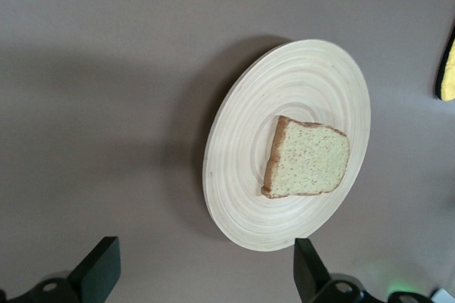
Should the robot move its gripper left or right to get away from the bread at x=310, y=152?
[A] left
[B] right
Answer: A
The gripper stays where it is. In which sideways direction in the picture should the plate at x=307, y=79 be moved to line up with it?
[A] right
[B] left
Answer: B
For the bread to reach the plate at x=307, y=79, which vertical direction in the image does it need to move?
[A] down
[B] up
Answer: B
